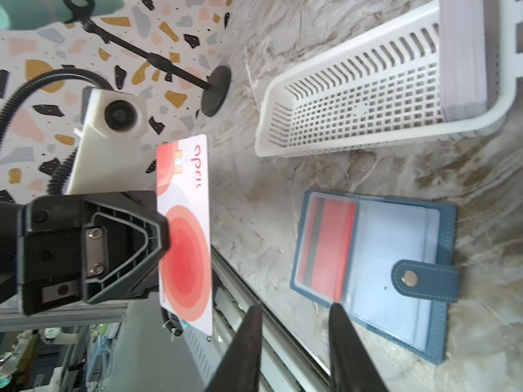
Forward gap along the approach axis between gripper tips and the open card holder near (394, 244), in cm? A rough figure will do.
Estimated 11 centimeters.

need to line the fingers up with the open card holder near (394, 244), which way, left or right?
Right, judging by the image.

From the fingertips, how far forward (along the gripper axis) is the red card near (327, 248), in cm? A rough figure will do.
14 centimeters from the fingertips.

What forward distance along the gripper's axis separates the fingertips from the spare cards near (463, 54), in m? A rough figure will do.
0.12 meters more.

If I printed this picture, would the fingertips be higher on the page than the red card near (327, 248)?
Nope.

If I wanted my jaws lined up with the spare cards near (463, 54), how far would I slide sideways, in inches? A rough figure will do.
4 inches to the right.

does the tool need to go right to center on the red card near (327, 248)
yep

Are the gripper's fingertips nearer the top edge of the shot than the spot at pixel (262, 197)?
Nope.

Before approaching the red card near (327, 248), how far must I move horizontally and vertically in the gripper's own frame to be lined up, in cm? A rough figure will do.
Aligning the claw with the red card near (327, 248) in the gripper's own frame takes 3 centimeters to the right and 10 centimeters down.

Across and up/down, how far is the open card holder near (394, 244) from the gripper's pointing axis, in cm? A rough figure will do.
Move 8 centimeters to the right and 6 centimeters down.

